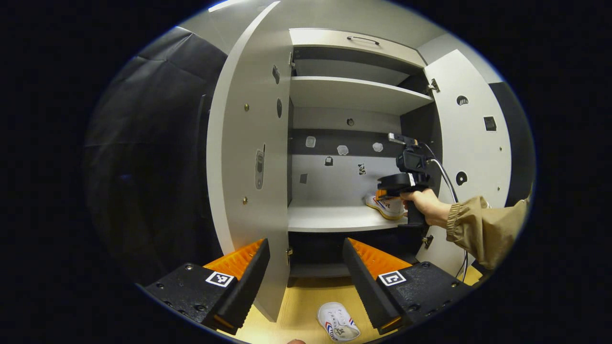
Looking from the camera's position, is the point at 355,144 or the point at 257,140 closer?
the point at 257,140

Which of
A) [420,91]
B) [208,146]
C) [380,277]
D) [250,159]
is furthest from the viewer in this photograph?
[420,91]

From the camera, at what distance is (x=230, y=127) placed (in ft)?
0.35

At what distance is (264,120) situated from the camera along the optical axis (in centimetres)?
18.2

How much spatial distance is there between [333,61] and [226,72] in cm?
52.1

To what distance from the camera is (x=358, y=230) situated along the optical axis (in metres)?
0.37

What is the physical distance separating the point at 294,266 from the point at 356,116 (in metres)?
0.69

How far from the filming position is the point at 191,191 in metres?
0.56

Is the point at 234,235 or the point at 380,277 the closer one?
the point at 380,277

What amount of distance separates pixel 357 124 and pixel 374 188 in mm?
315

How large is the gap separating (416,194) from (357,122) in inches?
17.51

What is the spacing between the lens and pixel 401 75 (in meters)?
0.42

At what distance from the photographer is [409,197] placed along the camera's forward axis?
0.880 ft

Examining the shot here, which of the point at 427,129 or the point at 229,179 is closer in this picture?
the point at 229,179

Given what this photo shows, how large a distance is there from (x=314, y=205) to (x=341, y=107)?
45.9 cm

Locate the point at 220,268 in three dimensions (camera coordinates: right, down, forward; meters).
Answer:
(-0.064, 0.081, 0.079)

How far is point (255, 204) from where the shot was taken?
166 mm

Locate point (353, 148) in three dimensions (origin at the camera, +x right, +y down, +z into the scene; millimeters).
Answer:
(194, -113, 604)

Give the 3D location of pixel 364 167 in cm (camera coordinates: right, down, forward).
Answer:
(24.6, -2.4, 61.0)

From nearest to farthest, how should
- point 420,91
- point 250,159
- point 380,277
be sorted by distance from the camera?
point 380,277, point 250,159, point 420,91

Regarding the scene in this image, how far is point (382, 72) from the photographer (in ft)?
1.44

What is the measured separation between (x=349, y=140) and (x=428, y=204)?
442 millimetres

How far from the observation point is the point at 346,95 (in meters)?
0.45
